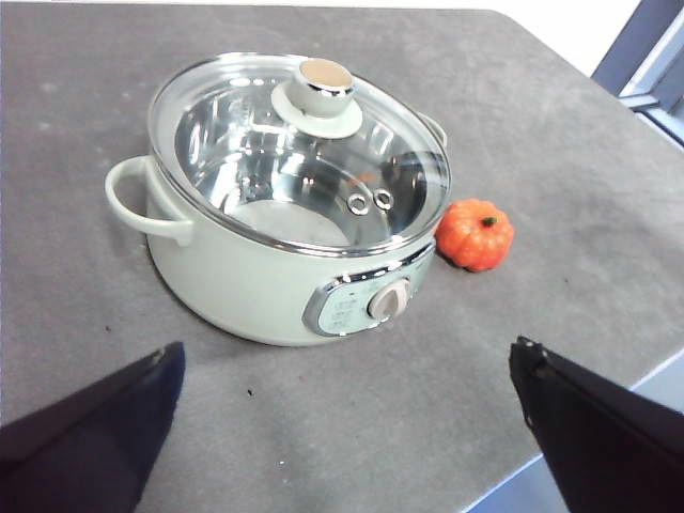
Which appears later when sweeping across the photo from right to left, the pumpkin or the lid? the lid
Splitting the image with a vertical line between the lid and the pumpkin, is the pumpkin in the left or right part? right
